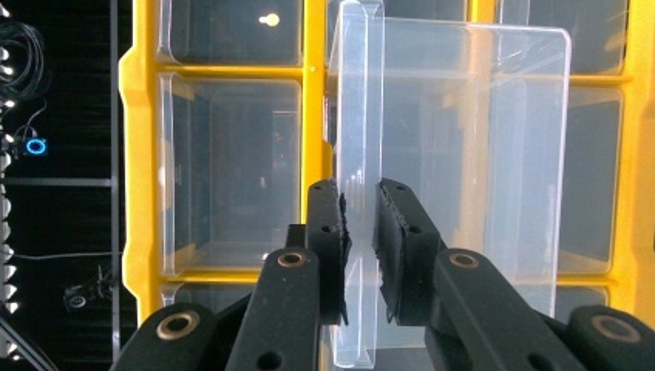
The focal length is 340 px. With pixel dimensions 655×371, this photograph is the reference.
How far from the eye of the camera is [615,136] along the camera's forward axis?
20.0 cm

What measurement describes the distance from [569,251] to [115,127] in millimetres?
2254

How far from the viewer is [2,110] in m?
1.496

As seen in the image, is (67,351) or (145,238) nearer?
(145,238)

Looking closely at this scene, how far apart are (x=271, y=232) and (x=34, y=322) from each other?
2588 millimetres

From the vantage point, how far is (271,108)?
7.91 inches

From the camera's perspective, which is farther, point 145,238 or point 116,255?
point 116,255

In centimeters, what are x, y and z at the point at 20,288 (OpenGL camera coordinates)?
(-183.0, -61.1, -198.7)

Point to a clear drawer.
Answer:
(464, 155)

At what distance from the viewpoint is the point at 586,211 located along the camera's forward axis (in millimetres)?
202

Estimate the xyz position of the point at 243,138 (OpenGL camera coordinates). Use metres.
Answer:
(-0.052, 0.029, -0.205)

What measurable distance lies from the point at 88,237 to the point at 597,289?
2.397m

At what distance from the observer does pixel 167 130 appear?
190mm

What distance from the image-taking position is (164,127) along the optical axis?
0.189 meters

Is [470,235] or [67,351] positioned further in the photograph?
[67,351]

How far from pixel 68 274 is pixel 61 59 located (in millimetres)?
1242

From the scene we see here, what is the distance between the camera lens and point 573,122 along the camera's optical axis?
0.655 feet

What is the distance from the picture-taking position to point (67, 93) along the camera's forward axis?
187.6 centimetres
